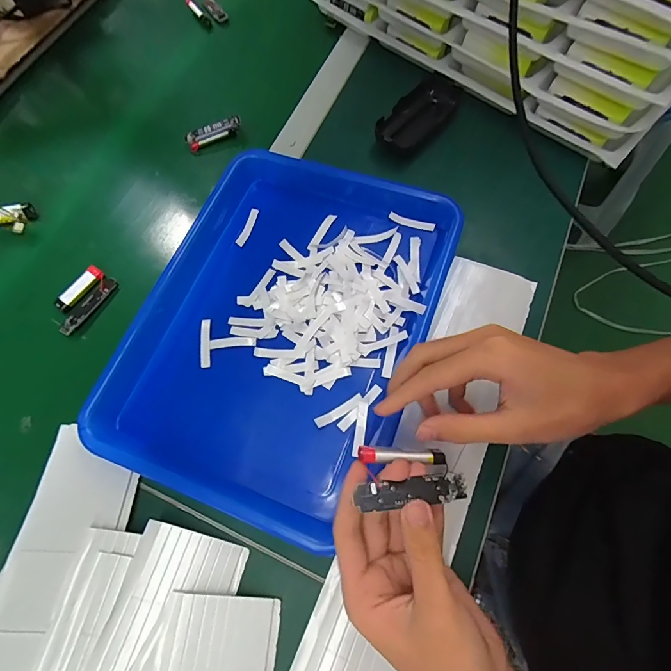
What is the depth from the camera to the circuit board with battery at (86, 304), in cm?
40.0
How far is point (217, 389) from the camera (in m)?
0.34
